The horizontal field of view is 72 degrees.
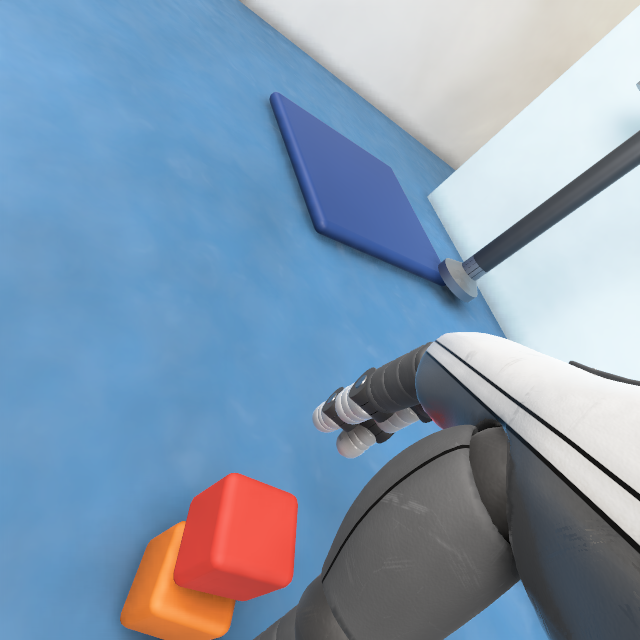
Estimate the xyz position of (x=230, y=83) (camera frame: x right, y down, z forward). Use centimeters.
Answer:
(-13.0, -34.2, 63.6)

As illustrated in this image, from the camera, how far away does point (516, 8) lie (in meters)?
1.070

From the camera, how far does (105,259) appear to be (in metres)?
0.314

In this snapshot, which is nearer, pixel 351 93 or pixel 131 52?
pixel 131 52

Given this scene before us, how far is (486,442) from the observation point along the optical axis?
0.081 meters

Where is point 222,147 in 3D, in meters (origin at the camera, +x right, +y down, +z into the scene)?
(-0.114, -0.203, 0.516)

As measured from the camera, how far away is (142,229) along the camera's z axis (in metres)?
0.355

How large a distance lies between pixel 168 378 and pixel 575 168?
0.807m

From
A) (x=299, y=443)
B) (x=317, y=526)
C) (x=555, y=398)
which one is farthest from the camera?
(x=299, y=443)

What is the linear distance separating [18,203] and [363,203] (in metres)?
0.460

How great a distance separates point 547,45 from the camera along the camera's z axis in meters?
1.175

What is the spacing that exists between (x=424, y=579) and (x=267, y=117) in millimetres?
683

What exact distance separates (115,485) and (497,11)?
1.295m

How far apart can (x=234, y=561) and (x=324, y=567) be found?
0.320 ft

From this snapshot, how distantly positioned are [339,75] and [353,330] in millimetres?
873

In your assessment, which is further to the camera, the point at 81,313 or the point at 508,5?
the point at 508,5

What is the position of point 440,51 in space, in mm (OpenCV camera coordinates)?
(305, -679, 1111)

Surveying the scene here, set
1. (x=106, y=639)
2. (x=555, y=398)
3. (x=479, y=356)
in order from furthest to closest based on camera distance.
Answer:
(x=106, y=639) > (x=479, y=356) > (x=555, y=398)

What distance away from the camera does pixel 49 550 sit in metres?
0.201

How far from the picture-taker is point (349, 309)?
1.640 ft

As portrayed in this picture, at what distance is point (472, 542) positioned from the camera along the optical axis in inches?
2.90

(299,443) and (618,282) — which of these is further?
(618,282)

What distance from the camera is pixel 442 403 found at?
0.354ft
